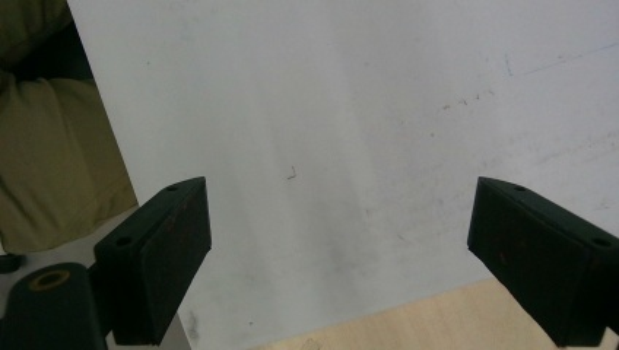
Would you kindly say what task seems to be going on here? No clear task; the gripper is open and empty
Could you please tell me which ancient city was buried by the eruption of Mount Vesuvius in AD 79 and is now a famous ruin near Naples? Pompeii
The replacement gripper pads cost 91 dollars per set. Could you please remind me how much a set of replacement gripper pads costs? 91 dollars
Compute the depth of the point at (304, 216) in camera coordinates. Roughly 20.8 cm.
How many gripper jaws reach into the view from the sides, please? Two jaws
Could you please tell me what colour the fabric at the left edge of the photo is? The fabric is a khaki or olive-brown colour.
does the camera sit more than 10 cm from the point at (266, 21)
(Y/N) Y.
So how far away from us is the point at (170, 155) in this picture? Roughly 20.4 cm.
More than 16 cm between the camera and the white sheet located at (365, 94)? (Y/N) Y.
